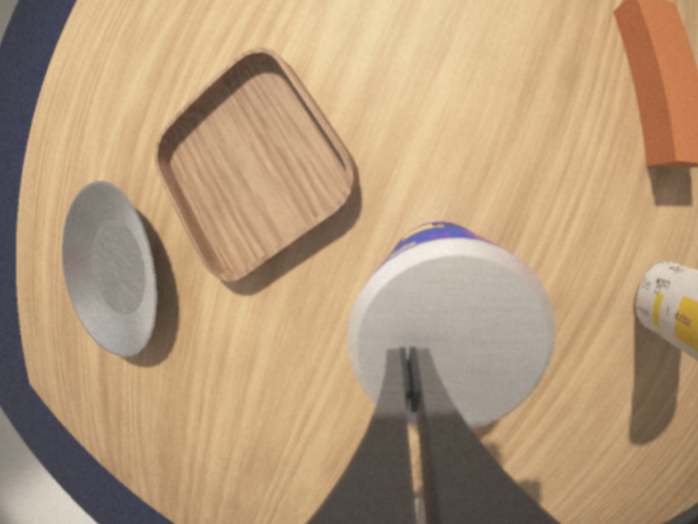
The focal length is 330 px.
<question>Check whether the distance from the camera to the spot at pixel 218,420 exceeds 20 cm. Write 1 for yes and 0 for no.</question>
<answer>1</answer>
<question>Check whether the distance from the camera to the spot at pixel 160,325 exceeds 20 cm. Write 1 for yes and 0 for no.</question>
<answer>1</answer>
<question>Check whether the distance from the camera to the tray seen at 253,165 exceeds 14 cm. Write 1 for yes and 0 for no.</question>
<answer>1</answer>
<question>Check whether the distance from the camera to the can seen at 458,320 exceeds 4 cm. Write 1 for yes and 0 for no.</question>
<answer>1</answer>
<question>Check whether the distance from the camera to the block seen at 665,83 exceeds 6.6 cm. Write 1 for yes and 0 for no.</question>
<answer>1</answer>
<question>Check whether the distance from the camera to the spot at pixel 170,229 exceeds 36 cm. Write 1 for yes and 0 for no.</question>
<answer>0</answer>
